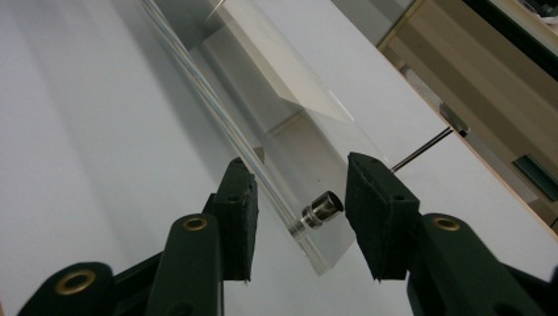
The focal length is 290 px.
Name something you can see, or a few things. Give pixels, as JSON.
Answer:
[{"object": "small metal standoff", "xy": [323, 210]}]

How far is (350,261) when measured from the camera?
0.205m

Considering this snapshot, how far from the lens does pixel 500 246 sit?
0.304 m

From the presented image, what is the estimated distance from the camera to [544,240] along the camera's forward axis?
1.165ft

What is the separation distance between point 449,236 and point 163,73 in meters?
0.226

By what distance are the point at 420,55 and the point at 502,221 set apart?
4.010 feet

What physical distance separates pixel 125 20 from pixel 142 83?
7.6cm

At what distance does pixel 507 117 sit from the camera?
1.186m

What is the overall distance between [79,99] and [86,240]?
0.309 ft

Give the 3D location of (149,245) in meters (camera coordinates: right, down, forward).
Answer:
(-0.070, 0.048, 0.155)

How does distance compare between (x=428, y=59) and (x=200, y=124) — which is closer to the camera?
(x=200, y=124)

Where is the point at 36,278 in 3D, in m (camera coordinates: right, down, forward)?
(-0.110, 0.055, 0.129)

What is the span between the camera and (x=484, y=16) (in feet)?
2.877

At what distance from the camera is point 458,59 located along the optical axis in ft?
4.079

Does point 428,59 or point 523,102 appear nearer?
point 523,102

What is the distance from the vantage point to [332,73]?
0.357 m

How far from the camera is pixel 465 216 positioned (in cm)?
30.6

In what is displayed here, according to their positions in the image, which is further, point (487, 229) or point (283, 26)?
point (283, 26)
